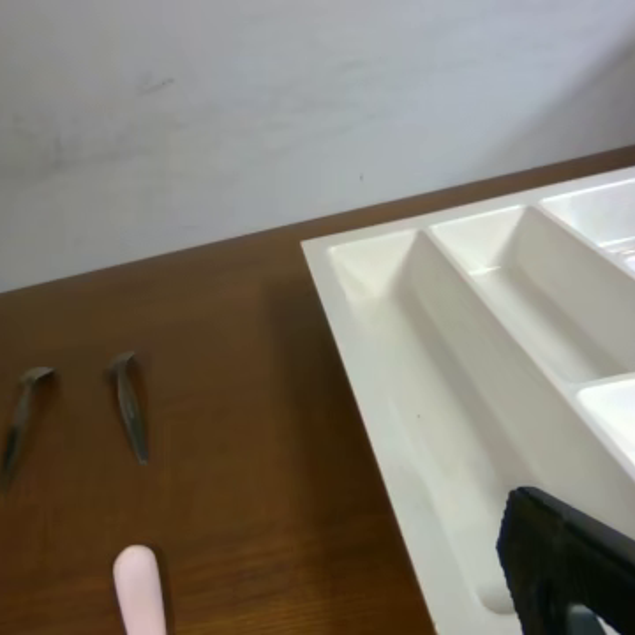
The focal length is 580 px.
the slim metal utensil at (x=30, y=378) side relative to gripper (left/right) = left
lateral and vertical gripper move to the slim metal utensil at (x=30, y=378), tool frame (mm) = left by 164, then down by 174
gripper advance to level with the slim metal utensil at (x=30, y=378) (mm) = 321
